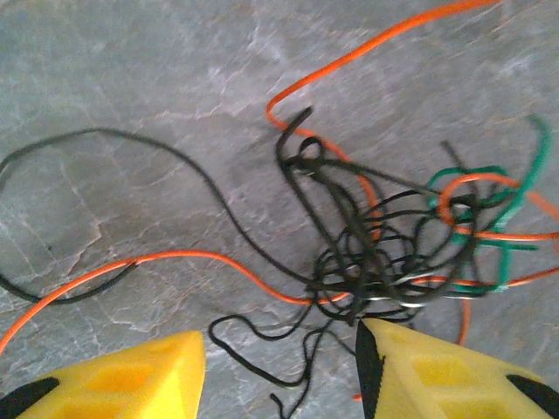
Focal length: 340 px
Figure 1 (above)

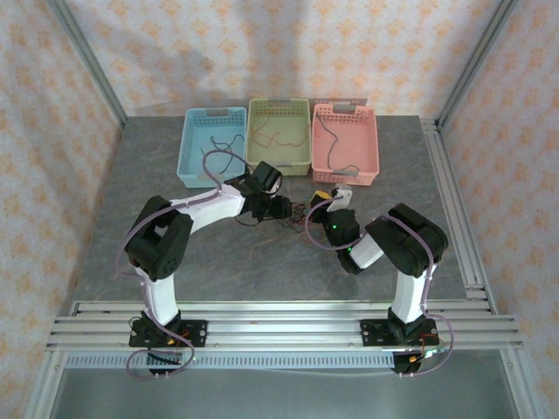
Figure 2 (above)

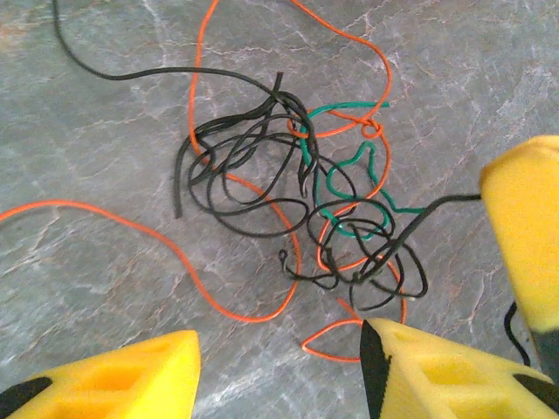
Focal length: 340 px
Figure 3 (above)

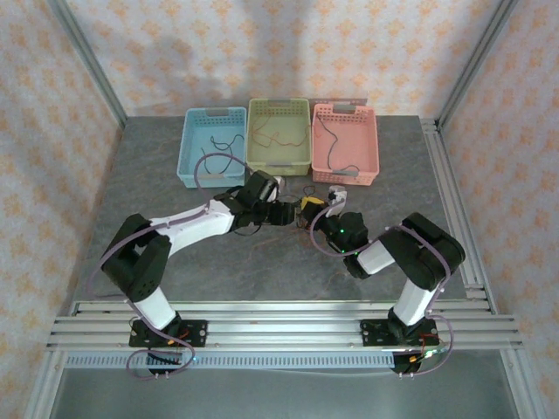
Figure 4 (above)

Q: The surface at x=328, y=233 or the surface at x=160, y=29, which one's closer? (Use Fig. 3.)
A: the surface at x=160, y=29
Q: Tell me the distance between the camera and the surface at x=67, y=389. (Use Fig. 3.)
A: 6.2 cm
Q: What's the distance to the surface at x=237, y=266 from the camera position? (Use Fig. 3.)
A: 17.4 cm
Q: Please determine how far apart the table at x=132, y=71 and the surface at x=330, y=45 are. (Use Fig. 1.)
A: 7.5 cm
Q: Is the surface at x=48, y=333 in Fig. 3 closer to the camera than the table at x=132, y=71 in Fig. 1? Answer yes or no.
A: no
